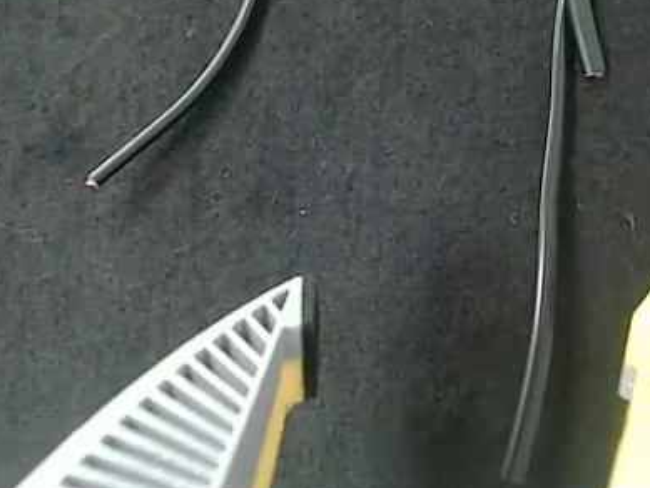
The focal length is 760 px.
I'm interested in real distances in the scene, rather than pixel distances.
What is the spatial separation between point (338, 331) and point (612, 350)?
55 mm

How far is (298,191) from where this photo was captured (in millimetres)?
168

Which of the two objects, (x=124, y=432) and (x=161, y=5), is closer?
(x=124, y=432)

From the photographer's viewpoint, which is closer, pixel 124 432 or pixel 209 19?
pixel 124 432

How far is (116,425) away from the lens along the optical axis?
9.5 cm

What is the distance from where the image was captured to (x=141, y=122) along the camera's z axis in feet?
0.579

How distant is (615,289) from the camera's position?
0.506 ft

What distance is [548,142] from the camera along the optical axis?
16.1cm

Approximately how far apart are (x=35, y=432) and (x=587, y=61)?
0.466 ft

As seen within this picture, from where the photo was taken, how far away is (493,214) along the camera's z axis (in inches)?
6.32

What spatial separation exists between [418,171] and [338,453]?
61 mm

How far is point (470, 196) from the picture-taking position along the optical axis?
0.532ft

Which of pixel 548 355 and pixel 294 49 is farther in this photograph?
pixel 294 49

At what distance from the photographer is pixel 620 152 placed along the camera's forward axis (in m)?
0.159

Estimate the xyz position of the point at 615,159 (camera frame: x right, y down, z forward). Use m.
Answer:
(0.062, -0.018, 0.159)

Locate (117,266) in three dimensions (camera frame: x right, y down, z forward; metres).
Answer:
(-0.046, 0.005, 0.171)

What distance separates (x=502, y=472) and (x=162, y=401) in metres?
0.080

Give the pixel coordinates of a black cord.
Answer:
[550,274]
